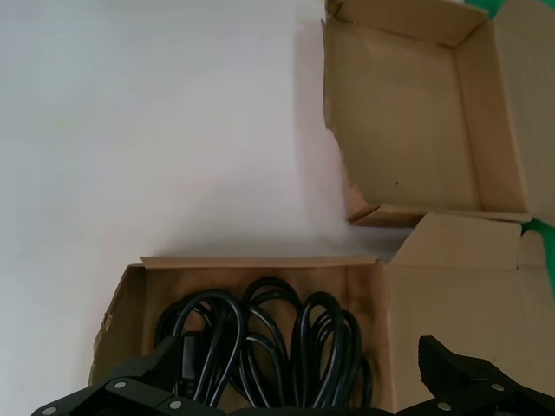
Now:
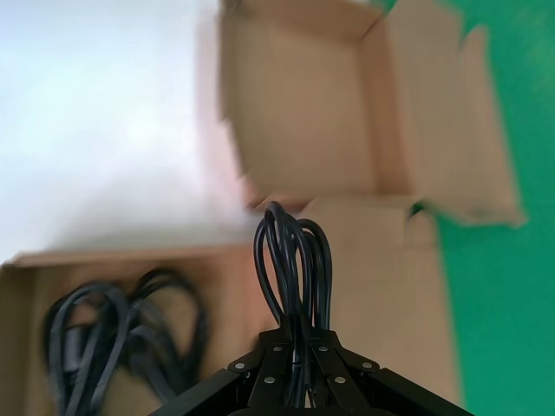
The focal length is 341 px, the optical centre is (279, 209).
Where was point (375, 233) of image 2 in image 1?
[486, 251]
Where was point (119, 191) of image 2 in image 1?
[224, 197]
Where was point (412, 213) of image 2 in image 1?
[522, 233]
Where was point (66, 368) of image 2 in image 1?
[183, 376]
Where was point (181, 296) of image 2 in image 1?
[284, 308]
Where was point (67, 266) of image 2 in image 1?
[177, 271]
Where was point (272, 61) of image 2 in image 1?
[369, 67]
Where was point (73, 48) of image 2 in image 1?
[182, 56]
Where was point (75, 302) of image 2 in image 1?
[192, 310]
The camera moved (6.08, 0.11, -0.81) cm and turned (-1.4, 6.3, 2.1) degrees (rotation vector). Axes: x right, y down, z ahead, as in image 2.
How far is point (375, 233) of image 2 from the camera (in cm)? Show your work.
In image 1: (486, 251)
Lens distortion: small
Without the rotation = (486, 251) rotated by (1.4, -6.3, -2.1) degrees = (438, 234)
Disparity in x = 438 − 375 = 63 px
Pixels from centre = 438 − 279 = 159 px
Depth = (focal length × move right − pixels from centre × move ahead) ÷ disparity = (341 × 6.08 − 159 × (-0.81)) ÷ 63 = (2073.28 − (-128.79)) ÷ 63 = 2202.07 ÷ 63 = 35.0 cm
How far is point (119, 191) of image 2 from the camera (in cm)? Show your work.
In image 1: (224, 197)
Lens distortion: small
Without the rotation = (224, 197) rotated by (1.4, -6.3, -2.1) degrees = (184, 191)
Disparity in x = 184 − 119 = 65 px
Pixels from centre = 184 − 279 = -95 px
Depth = (focal length × move right − pixels from centre × move ahead) ÷ disparity = (341 × 6.08 − (-95) × (-0.81)) ÷ 65 = (2073.28 − 76.95) ÷ 65 = 1996.33 ÷ 65 = 30.7 cm
